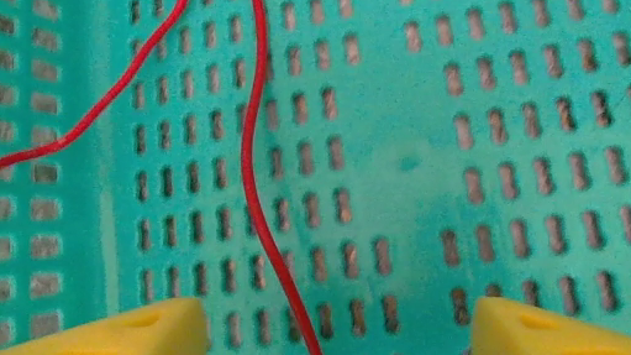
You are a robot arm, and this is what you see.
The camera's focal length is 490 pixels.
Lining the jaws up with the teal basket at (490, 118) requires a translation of 1.6 in right and 0.8 in up.
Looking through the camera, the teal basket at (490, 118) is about 5.2 in away.
